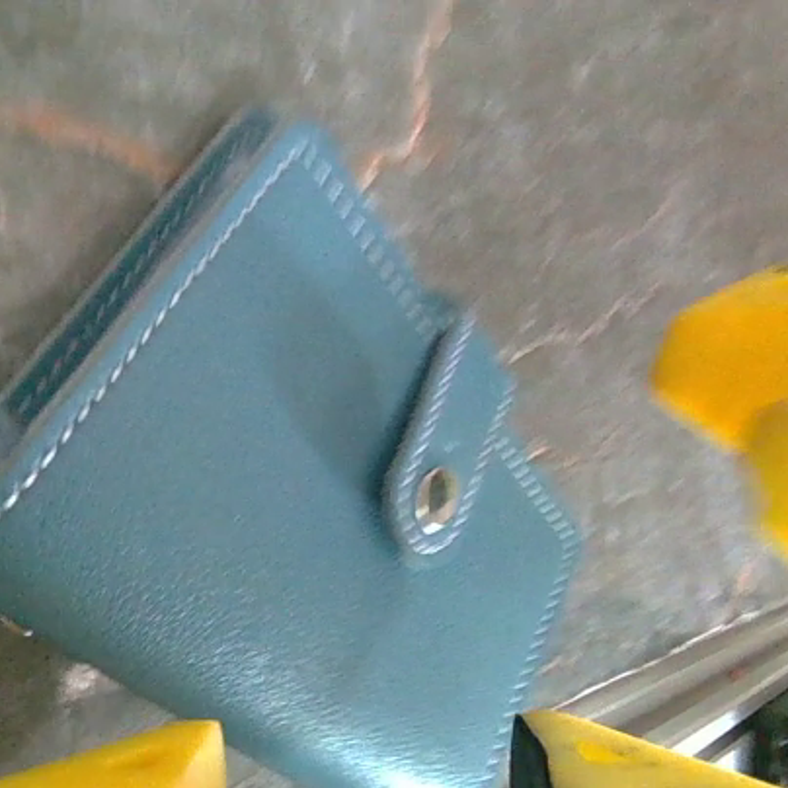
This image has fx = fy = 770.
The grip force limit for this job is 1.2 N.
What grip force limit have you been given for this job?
My grip force limit for this job is 1.2 N.
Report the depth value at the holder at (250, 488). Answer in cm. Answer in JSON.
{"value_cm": 10.1}
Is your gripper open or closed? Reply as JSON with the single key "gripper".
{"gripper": "open"}
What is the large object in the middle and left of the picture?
It is a teal-blue wallet with a snap-fastened strap.
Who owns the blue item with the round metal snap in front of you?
Can't tell from the photo.
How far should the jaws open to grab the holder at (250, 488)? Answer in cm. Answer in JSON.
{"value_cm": 7.5}
